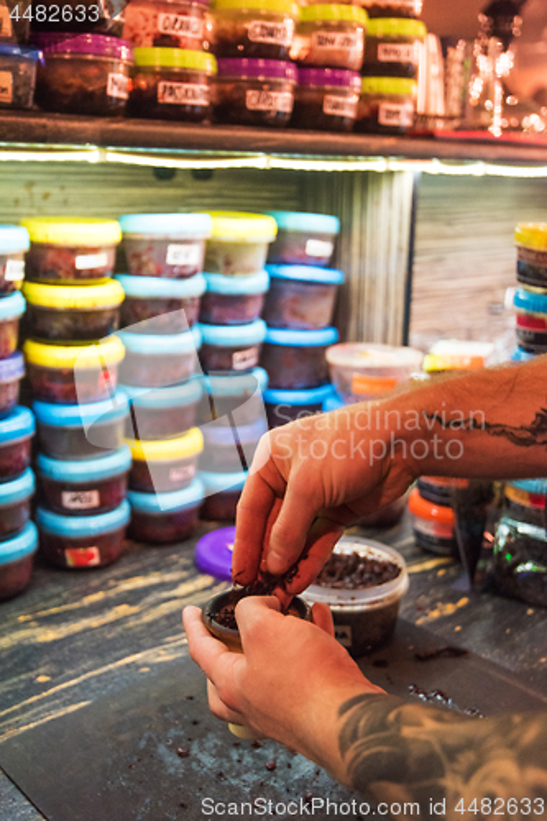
[INFO] estimated 3D distance, the stack of containers at x=76, y=388 to the label on container at x=183, y=94 (centimeters): 34
[INFO] d(the yellow lid at x=73, y=230, the plastic tub at x=363, y=601) (centimeters): 49
[INFO] distance the blue lid at x=82, y=522 to pixel x=53, y=462 (centimeters): 8
[INFO] the label on container at x=183, y=94 camera range (centimeters): 120
[INFO] pixel x=63, y=674 to the purple lid at x=257, y=69 dist (centimeters): 66
